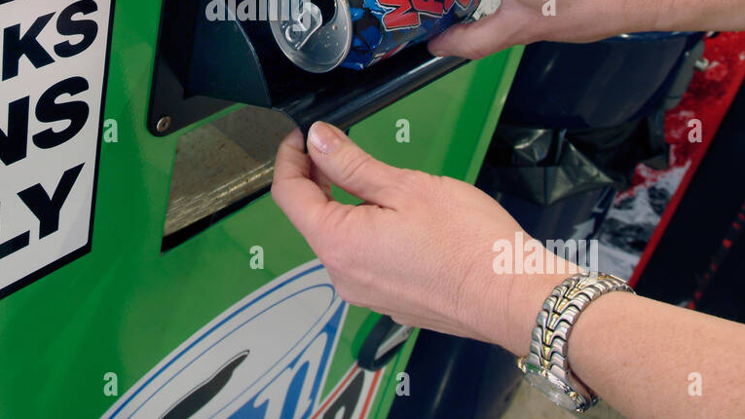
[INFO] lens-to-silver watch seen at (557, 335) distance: 549mm
